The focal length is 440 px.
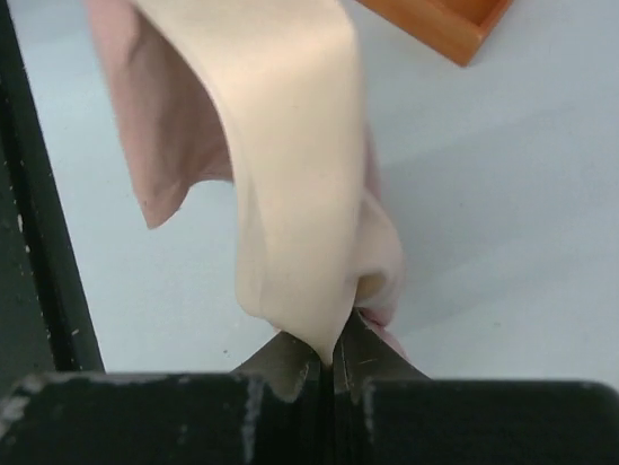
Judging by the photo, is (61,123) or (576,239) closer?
(576,239)

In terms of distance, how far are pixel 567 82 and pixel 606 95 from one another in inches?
1.53

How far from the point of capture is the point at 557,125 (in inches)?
16.04

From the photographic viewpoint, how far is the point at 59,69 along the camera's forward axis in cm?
43.4

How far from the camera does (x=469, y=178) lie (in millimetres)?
397

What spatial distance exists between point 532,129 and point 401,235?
6.48 inches

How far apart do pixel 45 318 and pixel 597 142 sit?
521 millimetres

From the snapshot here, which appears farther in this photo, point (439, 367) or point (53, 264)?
point (53, 264)

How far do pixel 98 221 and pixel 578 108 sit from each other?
45.8 centimetres

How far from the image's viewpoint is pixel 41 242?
398mm

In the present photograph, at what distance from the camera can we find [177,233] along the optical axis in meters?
0.39

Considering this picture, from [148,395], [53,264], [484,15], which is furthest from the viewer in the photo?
[484,15]

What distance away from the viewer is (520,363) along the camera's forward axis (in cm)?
36.1

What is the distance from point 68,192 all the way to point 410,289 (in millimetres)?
317

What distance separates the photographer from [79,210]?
0.40 meters

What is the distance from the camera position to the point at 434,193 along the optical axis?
395 millimetres

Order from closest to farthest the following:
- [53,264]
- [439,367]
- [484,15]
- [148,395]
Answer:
[148,395]
[439,367]
[53,264]
[484,15]

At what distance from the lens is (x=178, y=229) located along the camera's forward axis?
1.293 ft

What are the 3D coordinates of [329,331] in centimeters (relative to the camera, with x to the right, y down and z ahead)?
(0.5, 2.3, 10.0)

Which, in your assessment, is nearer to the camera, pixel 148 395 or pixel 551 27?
pixel 148 395

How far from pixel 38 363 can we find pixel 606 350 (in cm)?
48.0

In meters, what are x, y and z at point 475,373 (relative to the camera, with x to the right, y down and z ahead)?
(0.140, 0.118, 0.360)

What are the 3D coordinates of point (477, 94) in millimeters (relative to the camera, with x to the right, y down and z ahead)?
(161, -132, 417)
